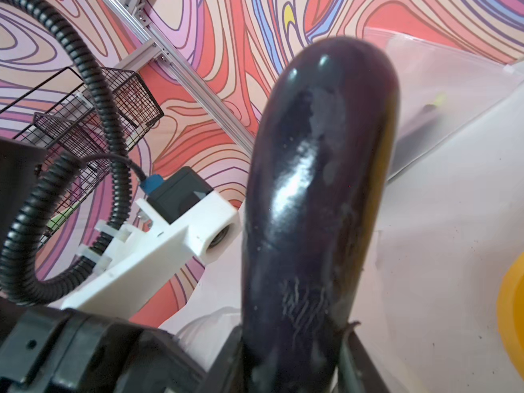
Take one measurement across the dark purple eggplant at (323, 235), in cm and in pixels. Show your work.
True size ≈ 3.4 cm
Edge pixels: (245, 217), (368, 246)
Apparent size = √((368 − 245)² + (246 − 217)²) = 126 px
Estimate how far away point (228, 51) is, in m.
0.61
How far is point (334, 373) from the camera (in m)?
0.09
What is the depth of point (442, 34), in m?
0.42
